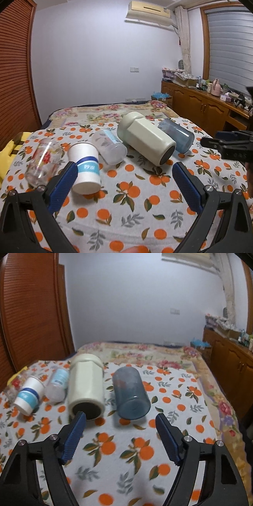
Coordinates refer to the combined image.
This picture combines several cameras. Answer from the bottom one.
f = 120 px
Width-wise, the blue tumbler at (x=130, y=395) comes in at 57 millimeters.
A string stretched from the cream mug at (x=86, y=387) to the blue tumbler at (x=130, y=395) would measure 78 millimeters.
